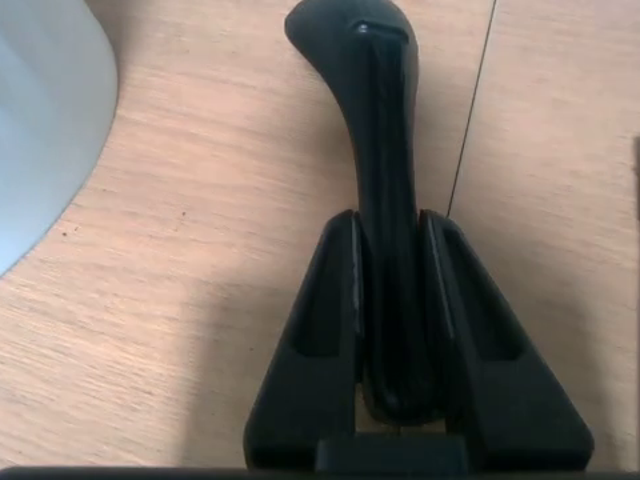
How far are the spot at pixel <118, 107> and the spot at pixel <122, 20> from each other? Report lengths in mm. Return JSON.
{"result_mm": 43}
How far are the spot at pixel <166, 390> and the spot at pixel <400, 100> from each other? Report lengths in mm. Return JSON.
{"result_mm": 111}
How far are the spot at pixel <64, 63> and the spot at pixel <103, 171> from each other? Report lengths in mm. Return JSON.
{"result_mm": 35}
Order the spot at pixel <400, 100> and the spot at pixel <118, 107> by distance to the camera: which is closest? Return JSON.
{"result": "spot at pixel <400, 100>"}
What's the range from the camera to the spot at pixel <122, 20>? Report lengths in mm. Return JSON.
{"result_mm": 184}
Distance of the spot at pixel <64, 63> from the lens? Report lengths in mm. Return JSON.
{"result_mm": 144}
